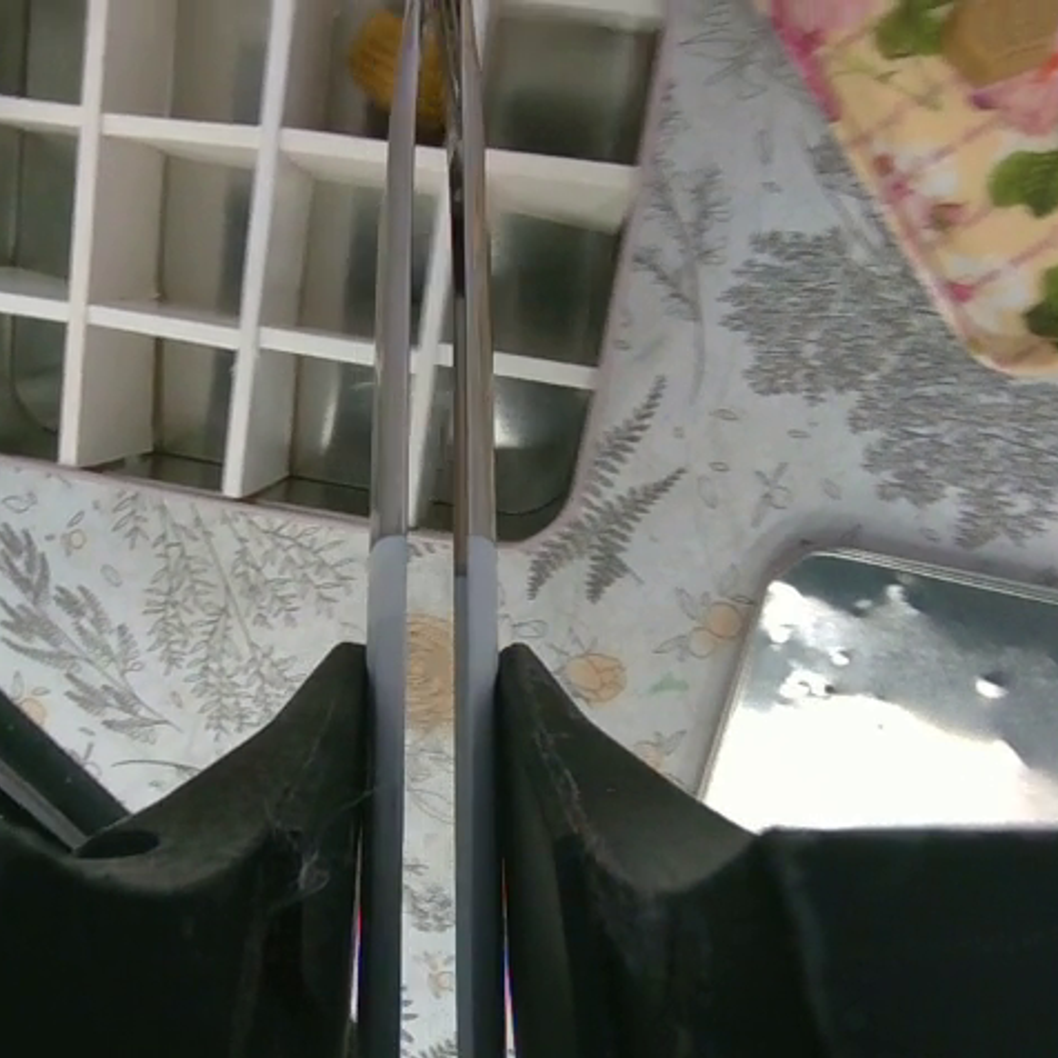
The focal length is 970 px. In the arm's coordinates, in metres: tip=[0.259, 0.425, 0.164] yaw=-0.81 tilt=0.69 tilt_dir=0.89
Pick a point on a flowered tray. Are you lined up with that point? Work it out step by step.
Flowered tray: pixel (1054, 245)
Spot straight below the gripper: (492, 512)
Error right in the image: about 0.154 m
Error up in the image: about 0.075 m
Image right, in the arm's axes = (cos(yaw), sin(yaw)) = (cos(-0.81), sin(-0.81)) = (0.689, -0.724)
Image up, in the arm's axes = (-sin(yaw), cos(yaw)) = (0.724, 0.689)
Move = error right * image right + error up * image up = 0.154 * (0.689, -0.724) + 0.075 * (0.724, 0.689) = (0.160, -0.060) m
New position = tip + move = (0.259, 0.425) + (0.160, -0.060) = (0.419, 0.365) m
Distance to move = sqrt(0.160^2 + (-0.060)^2) = 0.171 m
Lined up (within 0.02 m)? 0.171 >= 0.02, so no
